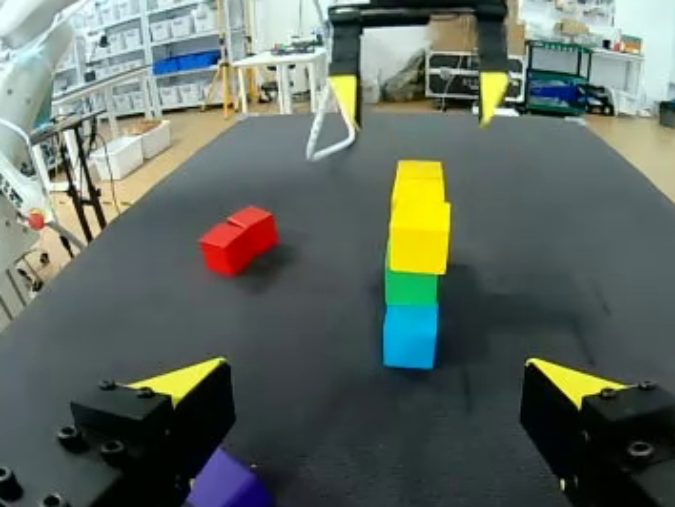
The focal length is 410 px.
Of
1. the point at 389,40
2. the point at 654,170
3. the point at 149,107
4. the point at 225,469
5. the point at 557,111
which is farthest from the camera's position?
the point at 149,107

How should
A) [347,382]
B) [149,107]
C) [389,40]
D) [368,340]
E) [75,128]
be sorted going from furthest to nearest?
[149,107]
[389,40]
[75,128]
[368,340]
[347,382]

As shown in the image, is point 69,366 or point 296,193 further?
point 296,193

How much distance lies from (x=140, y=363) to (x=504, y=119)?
27.19 inches

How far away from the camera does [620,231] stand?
12.96 inches

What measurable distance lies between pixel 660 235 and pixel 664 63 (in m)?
5.144

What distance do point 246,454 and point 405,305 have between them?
125 millimetres

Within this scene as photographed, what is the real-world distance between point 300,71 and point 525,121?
11.348 feet

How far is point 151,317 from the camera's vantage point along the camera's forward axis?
0.953 feet

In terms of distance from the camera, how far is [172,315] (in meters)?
0.292

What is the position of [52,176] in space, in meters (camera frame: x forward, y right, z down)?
(3.084, -2.748, -0.655)

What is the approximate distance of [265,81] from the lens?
13.332 ft

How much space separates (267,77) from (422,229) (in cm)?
436.0

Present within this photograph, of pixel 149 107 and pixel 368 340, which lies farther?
pixel 149 107

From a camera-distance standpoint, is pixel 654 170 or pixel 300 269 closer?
pixel 300 269

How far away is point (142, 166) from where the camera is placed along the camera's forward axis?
2918mm

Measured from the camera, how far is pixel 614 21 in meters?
3.211

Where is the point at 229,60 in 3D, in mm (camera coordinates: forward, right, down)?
(4012, -1257, -2111)

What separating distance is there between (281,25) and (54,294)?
452.0cm

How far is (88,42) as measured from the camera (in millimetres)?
2953

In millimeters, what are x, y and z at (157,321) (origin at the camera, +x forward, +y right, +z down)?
(285, -139, 53)

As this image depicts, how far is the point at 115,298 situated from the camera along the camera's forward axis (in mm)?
311

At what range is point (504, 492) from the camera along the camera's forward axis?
0.514 feet
